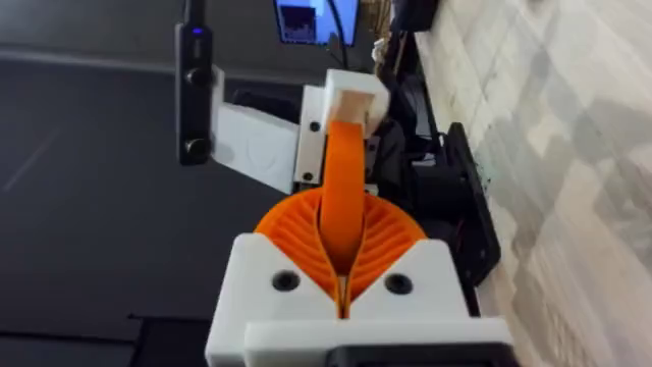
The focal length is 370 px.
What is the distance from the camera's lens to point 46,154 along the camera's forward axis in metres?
2.852

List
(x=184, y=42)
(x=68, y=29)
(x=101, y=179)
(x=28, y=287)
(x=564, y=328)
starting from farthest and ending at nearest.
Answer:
(x=68, y=29) → (x=101, y=179) → (x=28, y=287) → (x=184, y=42) → (x=564, y=328)

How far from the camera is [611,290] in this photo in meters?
0.221

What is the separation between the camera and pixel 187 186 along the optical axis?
2.791 meters

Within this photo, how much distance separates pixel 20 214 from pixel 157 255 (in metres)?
1.019

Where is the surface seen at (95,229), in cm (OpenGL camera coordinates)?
(-158.0, -35.1, -249.9)

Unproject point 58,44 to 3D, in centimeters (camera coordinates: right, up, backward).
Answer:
(-245.3, 120.4, -335.5)

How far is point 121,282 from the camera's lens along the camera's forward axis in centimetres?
228.8

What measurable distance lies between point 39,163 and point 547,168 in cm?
344.0

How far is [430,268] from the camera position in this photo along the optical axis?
4.60 inches

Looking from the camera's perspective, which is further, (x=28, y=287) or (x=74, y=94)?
(x=74, y=94)

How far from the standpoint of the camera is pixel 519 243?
0.325 metres

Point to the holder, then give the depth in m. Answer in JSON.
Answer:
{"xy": [351, 102], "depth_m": 0.210}

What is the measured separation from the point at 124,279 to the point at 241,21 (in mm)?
2225

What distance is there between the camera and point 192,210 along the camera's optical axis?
8.746 ft

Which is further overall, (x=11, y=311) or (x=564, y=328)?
(x=11, y=311)

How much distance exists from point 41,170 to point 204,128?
3165mm

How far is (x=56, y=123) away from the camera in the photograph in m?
3.043
